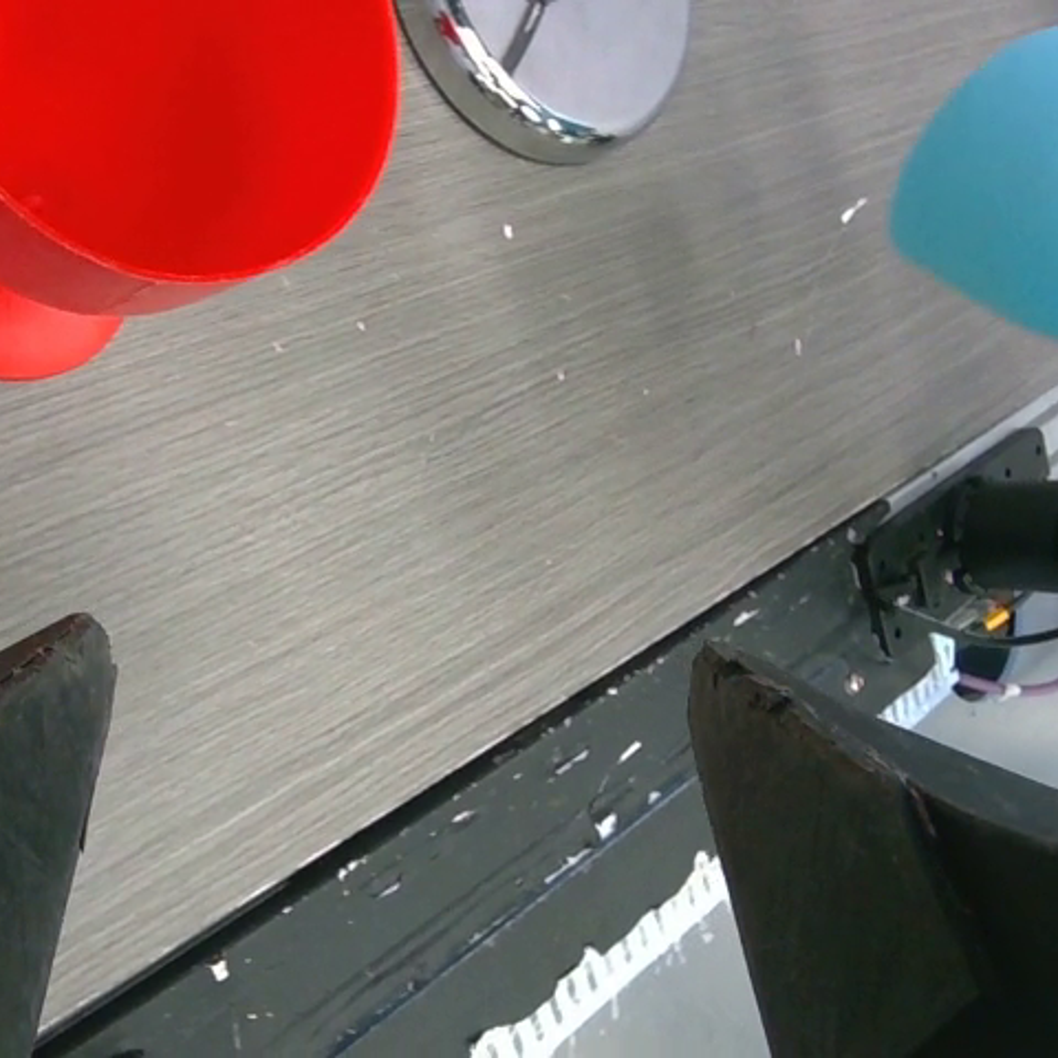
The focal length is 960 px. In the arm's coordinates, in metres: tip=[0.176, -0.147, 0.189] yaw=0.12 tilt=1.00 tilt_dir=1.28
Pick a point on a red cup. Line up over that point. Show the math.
Red cup: at (139, 142)
Spot straight below the gripper: (108, 595)
Offset right in the picture ≈ -0.016 m, after correcting for the viewing angle (in raw pixels, the point is right of the landing spot)
Offset up in the picture ≈ 0.109 m
Picture right, in the arm's axes = (cos(yaw), sin(yaw)) = (cos(0.12), sin(0.12)) = (0.993, 0.120)
Picture up, in the arm's axes = (-sin(yaw), cos(yaw)) = (-0.120, 0.993)
Move = offset right × picture right + offset up × picture up = -0.016 × (0.993, 0.120) + 0.109 × (-0.120, 0.993) = (-0.029, 0.106) m
Goal = tip + move = (0.176, -0.147) + (-0.029, 0.106) = (0.147, -0.041) m
Distance to move = √((-0.029)² + 0.106²) = 0.110 m
Lined up before the move (within 0.02 m)? 0.110 ≥ 0.02, so no
